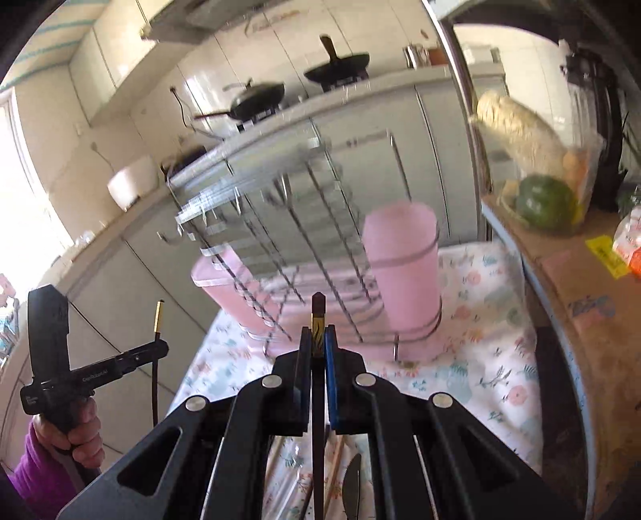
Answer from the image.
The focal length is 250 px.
Q: How far into the scene is the spot at pixel <446, 319>, counting from the camera?
A: 0.270 metres
Q: What distance separates the pink holder at <403, 272> from the camera?
A: 0.170 metres
Q: Camera-wise, the spot at pixel <478, 377> or the spot at pixel <347, 482>, which is closer?
A: the spot at pixel <347, 482>
Q: what's the real distance the pink holder at <403, 272> to the spot at pixel <347, 482>
A: 0.206 metres
Q: Tell me the distance from the camera to the spot at pixel <153, 118>.
A: 1.215 metres
Q: Depth reading at the spot at pixel <218, 372>?
A: 0.354 metres
Q: What's the depth to the spot at pixel <370, 99>?
A: 0.668 metres
Q: How far away does the spot at pixel <491, 168> sit from the point where this was shot?
A: 0.339 metres
